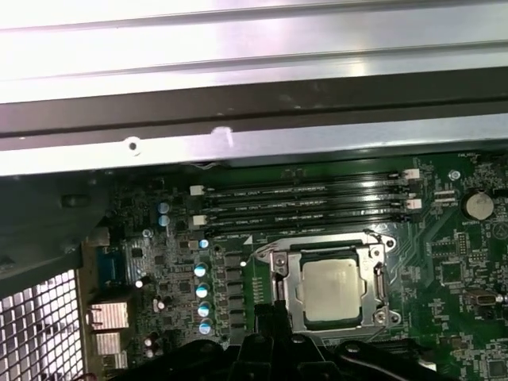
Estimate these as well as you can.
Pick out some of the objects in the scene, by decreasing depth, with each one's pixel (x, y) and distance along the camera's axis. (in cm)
green motherboard: [187, 238], 22.9 cm
metal CPU socket: [335, 286], 22.2 cm
blue-topped capacitor: [205, 328], 22.1 cm
blue-topped capacitor: [200, 270], 22.1 cm
blue-topped capacitor: [204, 309], 22.1 cm
blue-topped capacitor: [202, 291], 22.0 cm
blue-topped capacitor: [163, 208], 22.0 cm
blue-topped capacitor: [163, 221], 22.0 cm

